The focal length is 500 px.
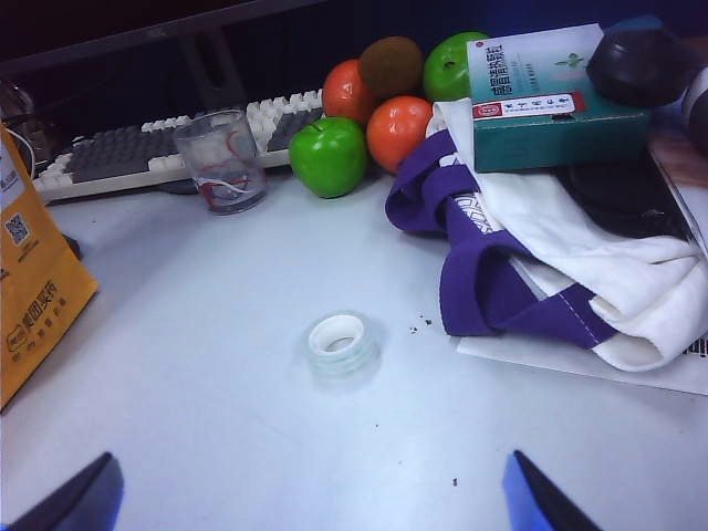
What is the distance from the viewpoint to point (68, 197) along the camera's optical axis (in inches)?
26.70

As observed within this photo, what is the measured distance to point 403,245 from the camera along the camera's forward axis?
41.8 cm

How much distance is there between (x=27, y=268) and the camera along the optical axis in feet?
1.252

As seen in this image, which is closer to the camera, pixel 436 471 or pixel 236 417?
pixel 436 471

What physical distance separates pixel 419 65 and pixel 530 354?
32.1cm

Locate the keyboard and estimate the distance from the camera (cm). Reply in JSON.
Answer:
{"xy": [122, 155], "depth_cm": 67.4}

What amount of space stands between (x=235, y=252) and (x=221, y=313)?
0.301 ft

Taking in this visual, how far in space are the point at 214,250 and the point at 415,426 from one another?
0.964 ft

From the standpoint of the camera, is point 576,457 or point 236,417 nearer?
point 576,457

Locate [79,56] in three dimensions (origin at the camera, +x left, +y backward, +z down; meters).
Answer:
(0.334, -0.600, -0.246)

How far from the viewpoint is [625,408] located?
0.818 ft

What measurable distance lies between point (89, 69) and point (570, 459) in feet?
2.654

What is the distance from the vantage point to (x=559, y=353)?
11.22 inches

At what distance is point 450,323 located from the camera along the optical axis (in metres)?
0.306

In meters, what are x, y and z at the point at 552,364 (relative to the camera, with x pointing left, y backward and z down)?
(-0.107, -0.280, 0.056)

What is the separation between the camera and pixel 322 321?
1.123 ft

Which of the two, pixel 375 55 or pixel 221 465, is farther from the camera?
pixel 375 55

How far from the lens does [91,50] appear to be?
592mm
